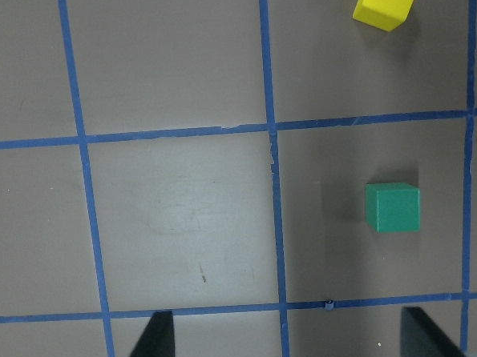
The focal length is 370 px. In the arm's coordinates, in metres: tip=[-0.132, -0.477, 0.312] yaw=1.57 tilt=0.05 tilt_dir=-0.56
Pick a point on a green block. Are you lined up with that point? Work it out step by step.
Green block: at (393, 202)
Spot straight below the gripper: (272, 191)
Gap right in the image ~ 0.137 m
Gap up in the image ~ -0.007 m
Image right, in the arm's axes = (cos(yaw), sin(yaw)) = (cos(1.57), sin(1.57)) = (0.001, 1.000)
Image up, in the arm's axes = (-sin(yaw), cos(yaw)) = (-1.000, 0.001)
Move = gap right * image right + gap up * image up = 0.137 * (0.001, 1.000) + (-0.007) * (-1.000, 0.001) = (0.007, 0.137) m
Goal = tip + move = (-0.132, -0.477) + (0.007, 0.137) = (-0.125, -0.340) m
Distance to move = sqrt(0.007**2 + 0.137**2) = 0.137 m
Lined up (within 0.02 m)? 0.137 >= 0.02, so no
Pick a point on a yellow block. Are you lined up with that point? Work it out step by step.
Yellow block: at (384, 10)
Spot straight below the gripper: (272, 191)
Gap right in the image ~ 0.118 m
Gap up in the image ~ 0.202 m
Image right, in the arm's axes = (cos(yaw), sin(yaw)) = (cos(1.57), sin(1.57)) = (0.001, 1.000)
Image up, in the arm's axes = (-sin(yaw), cos(yaw)) = (-1.000, 0.001)
Move = gap right * image right + gap up * image up = 0.118 * (0.001, 1.000) + 0.202 * (-1.000, 0.001) = (-0.202, 0.118) m
Goal = tip + move = (-0.132, -0.477) + (-0.202, 0.118) = (-0.334, -0.359) m
Distance to move = sqrt((-0.202)**2 + 0.118**2) = 0.234 m
Lined up (within 0.02 m)? 0.234 >= 0.02, so no
